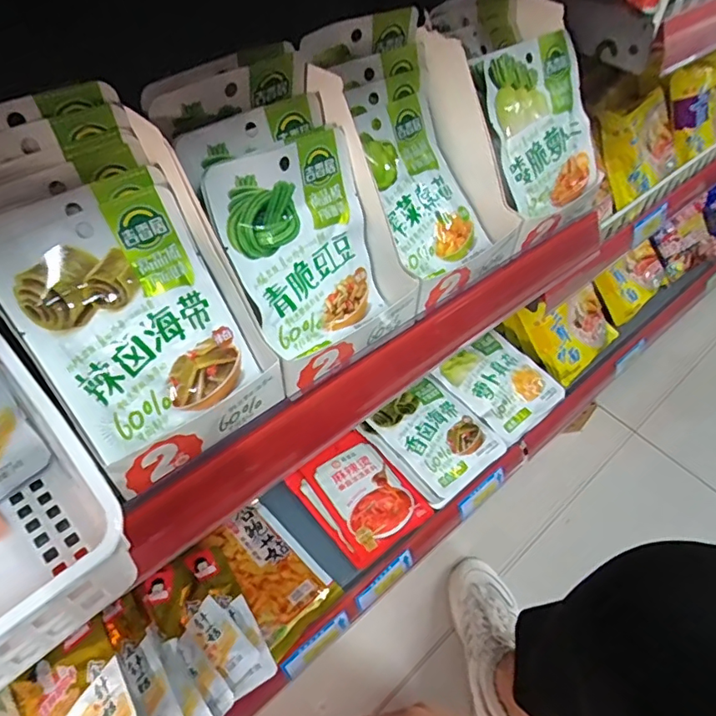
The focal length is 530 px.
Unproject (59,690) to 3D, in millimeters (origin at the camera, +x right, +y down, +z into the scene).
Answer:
(-276, 308, 493)

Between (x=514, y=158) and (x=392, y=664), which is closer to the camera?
(x=514, y=158)

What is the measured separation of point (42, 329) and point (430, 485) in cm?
52.4

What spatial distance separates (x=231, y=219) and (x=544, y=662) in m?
0.47

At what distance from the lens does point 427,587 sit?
817 mm

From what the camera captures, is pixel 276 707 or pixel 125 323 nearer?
pixel 125 323

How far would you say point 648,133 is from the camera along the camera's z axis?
0.71 metres

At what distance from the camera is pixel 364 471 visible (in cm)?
73.0

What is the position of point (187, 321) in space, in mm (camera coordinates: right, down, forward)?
(-106, -23, 332)

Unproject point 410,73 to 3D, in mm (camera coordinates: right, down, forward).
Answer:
(40, -221, 412)

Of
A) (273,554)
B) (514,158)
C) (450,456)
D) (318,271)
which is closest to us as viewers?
(318,271)

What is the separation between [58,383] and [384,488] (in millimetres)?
489

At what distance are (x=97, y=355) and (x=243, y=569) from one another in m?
0.41

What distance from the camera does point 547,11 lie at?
1.454ft

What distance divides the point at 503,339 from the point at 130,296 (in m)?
0.64

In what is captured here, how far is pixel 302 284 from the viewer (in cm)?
35.7

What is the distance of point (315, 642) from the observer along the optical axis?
2.019 ft

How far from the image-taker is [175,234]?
12.90 inches

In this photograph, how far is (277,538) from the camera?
0.67m

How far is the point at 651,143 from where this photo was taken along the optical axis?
2.347 feet

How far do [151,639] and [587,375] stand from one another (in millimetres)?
775

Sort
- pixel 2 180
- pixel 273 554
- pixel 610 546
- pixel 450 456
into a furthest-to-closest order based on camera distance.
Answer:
pixel 610 546
pixel 450 456
pixel 273 554
pixel 2 180

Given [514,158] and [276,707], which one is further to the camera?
[276,707]
